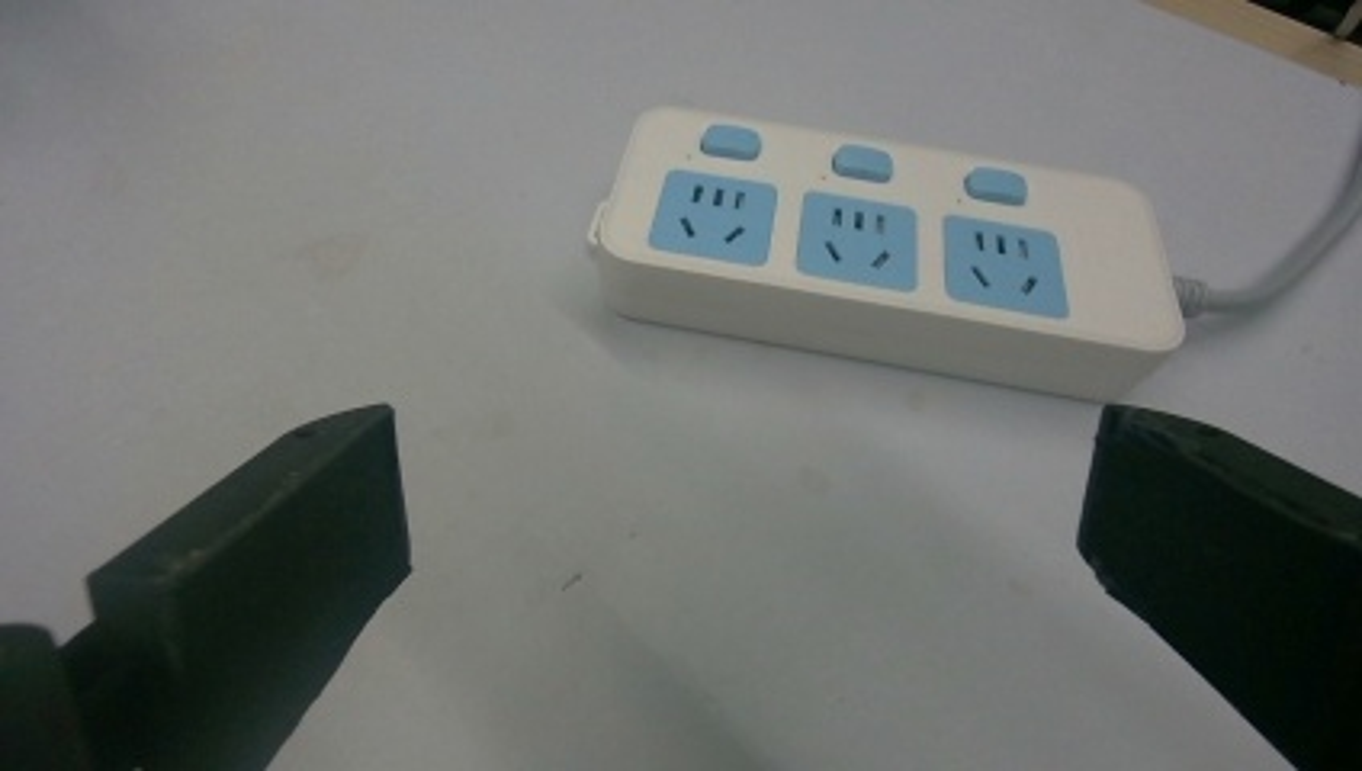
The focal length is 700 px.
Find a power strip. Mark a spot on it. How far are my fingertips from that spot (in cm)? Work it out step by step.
Where the fingertips would meet: pixel (735, 425), depth: about 11.2 cm
Power strip: pixel (891, 252), depth: about 20.2 cm
Ahead = object depth - fingertip depth = 20.2 - 11.2 = 9.0 cm
Right of the fingertips: about 5.2 cm
Down from the fingertips: about -4.5 cm
Straight-line distance = sqrt(ahead^2 + right^2 + down^2) = sqrt(9.0^2 + 5.2^2 + (-4.5)^2) = 11.3 cm
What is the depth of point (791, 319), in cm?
20.4
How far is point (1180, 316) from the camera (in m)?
0.20
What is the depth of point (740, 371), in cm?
21.2
